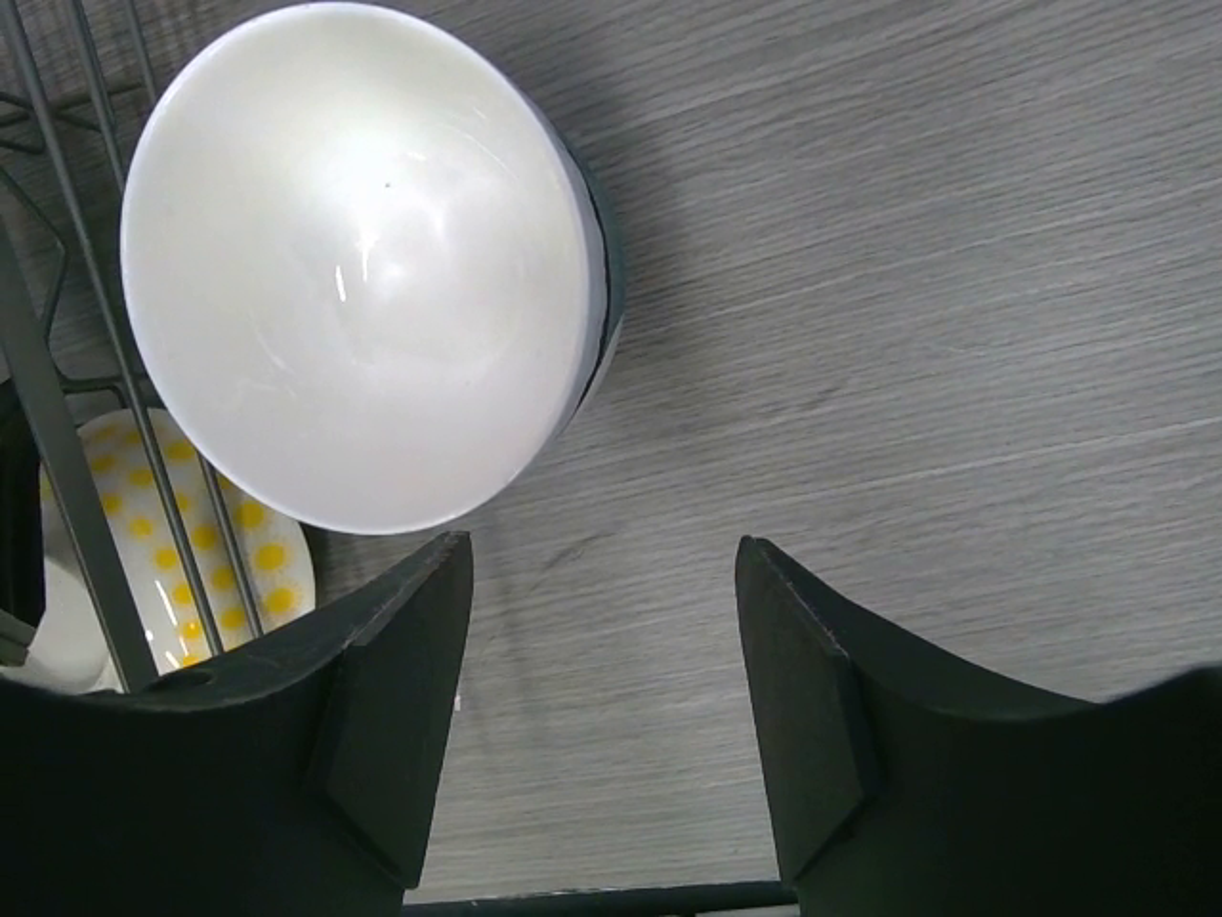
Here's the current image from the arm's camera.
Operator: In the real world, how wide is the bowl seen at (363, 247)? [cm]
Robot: 11.5 cm.
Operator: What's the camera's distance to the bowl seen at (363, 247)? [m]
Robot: 0.220 m.
